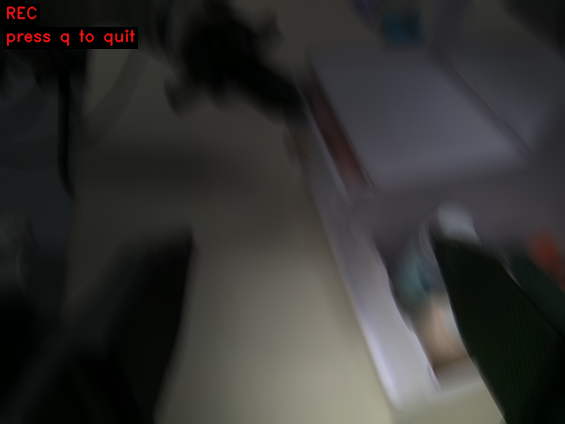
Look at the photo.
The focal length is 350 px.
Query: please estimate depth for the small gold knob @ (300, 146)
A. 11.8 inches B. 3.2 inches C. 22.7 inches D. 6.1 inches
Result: A
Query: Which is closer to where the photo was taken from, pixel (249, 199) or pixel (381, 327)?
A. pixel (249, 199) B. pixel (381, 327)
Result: B
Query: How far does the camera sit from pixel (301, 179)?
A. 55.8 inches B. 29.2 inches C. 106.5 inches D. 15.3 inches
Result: D
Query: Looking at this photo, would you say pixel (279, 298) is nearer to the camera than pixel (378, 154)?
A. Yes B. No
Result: B
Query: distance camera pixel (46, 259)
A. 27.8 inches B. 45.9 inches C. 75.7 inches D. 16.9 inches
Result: D
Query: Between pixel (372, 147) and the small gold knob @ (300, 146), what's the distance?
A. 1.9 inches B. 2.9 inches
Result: B
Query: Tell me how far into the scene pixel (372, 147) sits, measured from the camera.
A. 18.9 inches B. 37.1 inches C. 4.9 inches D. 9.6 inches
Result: D
